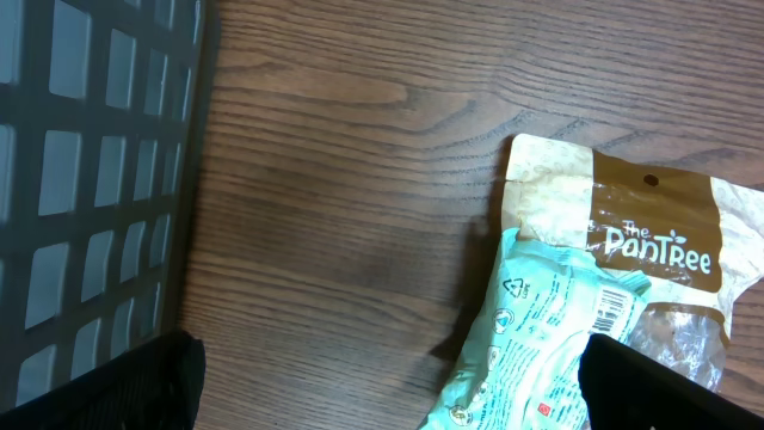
Sliding the camera sideways to centre the brown Pantree pouch, which way should it move, right or left?
[A] right
[B] left
A
To bring the pale green packet at [555, 302] to the middle of the view, should the viewport pan left or right?
[A] right
[B] left
A
Scanning this image left to right, as in English, would you reach the brown Pantree pouch before or after the centre?
[A] before
[B] after
B
